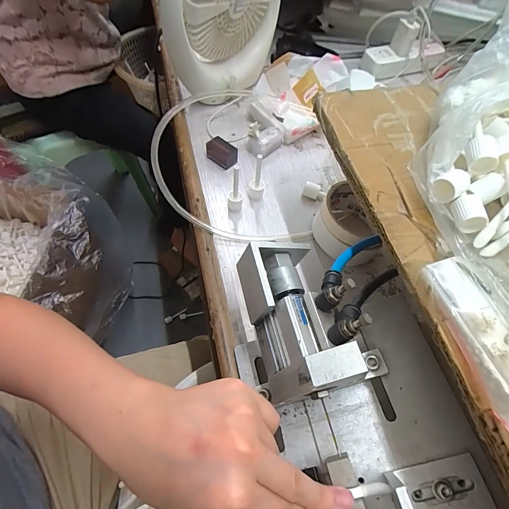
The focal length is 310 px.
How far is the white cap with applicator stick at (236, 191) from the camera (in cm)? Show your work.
Edges: (237, 165), (231, 212)
True size ≈ 5.6 cm
Size in the image = √((237 − 231)² + (212 − 165)²) = 47 px
Distance = focal length × true size ÷ size in the image = 310 × 5.6 ÷ 47 = 36.9 cm
